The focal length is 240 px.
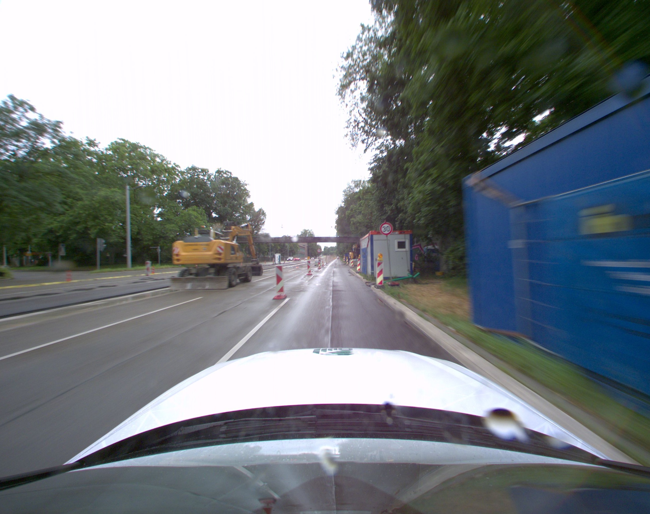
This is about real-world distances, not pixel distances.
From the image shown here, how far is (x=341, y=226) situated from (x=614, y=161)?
6366cm

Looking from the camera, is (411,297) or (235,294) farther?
(235,294)

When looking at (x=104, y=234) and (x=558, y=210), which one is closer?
(x=558, y=210)

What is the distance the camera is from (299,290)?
437 inches

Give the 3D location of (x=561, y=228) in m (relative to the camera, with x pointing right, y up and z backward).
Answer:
(2.54, 0.29, -2.67)

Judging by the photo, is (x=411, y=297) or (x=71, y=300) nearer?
(x=411, y=297)

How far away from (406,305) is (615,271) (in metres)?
4.80

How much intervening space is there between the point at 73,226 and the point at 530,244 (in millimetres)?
52961

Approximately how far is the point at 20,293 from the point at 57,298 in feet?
10.4

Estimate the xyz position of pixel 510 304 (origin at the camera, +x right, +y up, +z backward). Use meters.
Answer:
(2.64, -0.70, -3.55)

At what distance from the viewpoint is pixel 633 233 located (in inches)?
79.8

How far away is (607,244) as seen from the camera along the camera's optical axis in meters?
2.23

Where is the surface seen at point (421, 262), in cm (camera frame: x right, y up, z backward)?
(676, -50, -1797)

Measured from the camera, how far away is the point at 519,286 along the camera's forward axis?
3332 millimetres

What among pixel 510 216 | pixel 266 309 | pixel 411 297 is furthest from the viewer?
pixel 411 297

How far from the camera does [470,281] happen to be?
4.52m

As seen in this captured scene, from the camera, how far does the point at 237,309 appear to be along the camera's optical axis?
24.0ft

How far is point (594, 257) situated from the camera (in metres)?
2.34

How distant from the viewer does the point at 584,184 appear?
2.38 metres

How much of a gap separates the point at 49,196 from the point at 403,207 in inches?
1099

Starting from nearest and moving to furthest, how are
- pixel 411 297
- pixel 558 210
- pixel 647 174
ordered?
1. pixel 647 174
2. pixel 558 210
3. pixel 411 297

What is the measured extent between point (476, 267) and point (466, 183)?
1.52 meters

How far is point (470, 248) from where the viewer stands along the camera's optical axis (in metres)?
4.48
